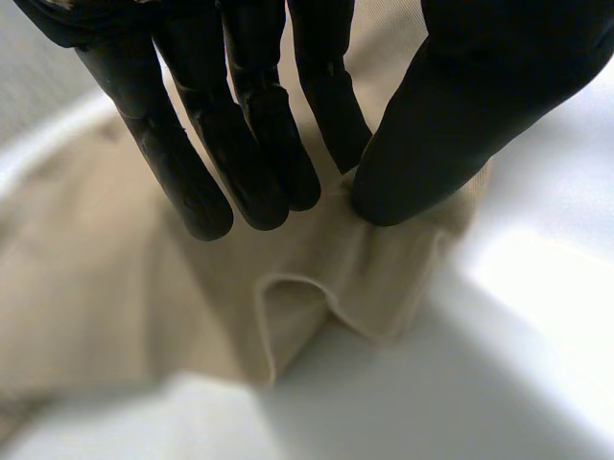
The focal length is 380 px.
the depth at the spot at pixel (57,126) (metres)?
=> It's 0.581 metres away.
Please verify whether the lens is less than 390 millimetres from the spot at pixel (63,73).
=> no
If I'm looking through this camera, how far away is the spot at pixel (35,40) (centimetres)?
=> That's 62.4 centimetres.
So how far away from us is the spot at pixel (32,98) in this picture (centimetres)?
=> Around 65.5 centimetres.
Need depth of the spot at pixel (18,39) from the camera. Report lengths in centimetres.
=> Close to 61.3 centimetres.
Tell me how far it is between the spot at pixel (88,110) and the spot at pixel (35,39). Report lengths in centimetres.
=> Somewhere around 18.8 centimetres.
